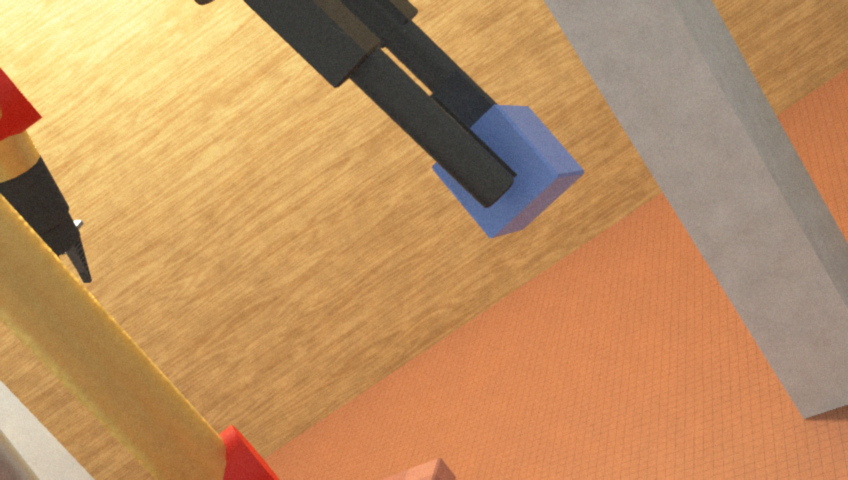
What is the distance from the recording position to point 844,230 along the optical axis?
2.644 meters

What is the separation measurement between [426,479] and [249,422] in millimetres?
2666

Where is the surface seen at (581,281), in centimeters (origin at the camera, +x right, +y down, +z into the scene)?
(48.9, 12.9, 326.6)

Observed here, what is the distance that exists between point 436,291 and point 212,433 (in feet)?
8.280

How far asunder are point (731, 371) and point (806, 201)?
1.626 ft

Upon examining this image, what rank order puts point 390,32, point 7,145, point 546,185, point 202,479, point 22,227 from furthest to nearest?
point 7,145 → point 202,479 → point 22,227 → point 390,32 → point 546,185

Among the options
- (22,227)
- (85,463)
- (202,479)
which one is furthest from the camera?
(85,463)

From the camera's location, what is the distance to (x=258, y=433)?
3.557 m

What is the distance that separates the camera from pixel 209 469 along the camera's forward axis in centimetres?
93.8

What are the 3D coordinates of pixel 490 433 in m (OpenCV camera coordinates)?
(0.181, 0.526, 2.856)

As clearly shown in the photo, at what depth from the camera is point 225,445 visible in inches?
37.96

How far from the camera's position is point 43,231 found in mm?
1168

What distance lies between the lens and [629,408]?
2.569m

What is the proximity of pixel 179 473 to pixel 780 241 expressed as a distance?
1.388 m

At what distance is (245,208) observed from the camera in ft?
10.842

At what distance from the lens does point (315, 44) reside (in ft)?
1.188

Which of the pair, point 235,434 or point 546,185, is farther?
point 235,434

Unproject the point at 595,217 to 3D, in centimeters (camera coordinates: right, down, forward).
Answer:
(56.2, -7.4, 344.4)

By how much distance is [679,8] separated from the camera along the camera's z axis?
1.831 m

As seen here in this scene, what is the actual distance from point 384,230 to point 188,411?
96.65 inches

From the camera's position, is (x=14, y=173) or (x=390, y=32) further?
(x=14, y=173)

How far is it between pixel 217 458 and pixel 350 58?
658mm
